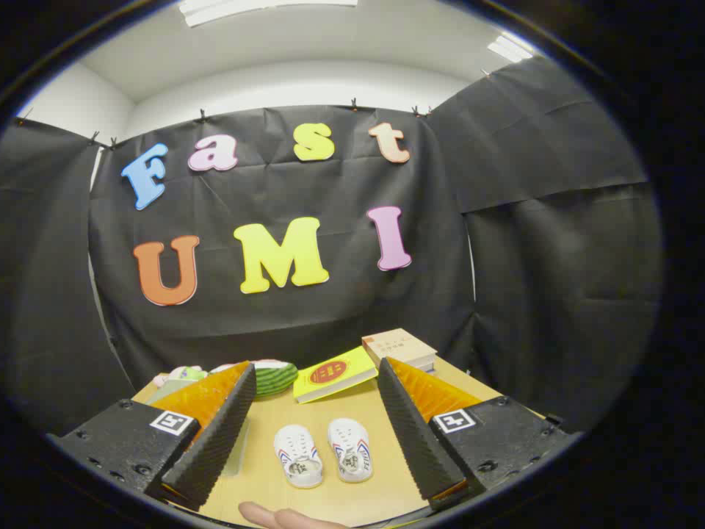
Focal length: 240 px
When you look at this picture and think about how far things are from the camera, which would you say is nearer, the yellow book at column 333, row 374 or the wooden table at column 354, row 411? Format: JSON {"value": "wooden table"}
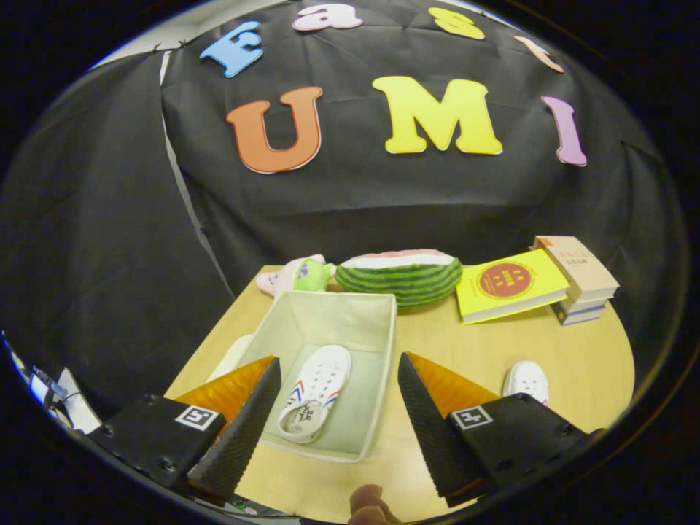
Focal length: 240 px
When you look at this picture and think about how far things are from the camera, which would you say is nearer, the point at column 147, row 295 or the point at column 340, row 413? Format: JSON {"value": "point at column 340, row 413"}
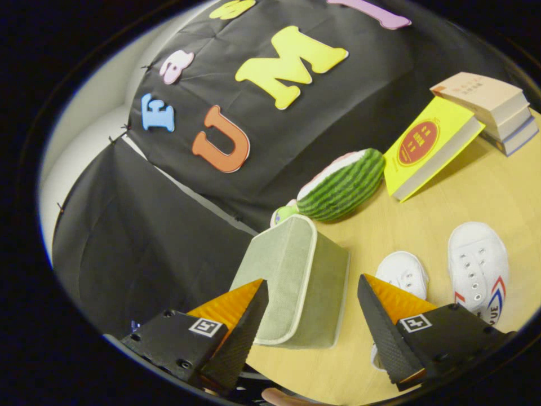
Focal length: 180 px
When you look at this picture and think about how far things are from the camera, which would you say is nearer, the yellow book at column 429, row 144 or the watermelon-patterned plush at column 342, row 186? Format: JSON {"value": "yellow book"}
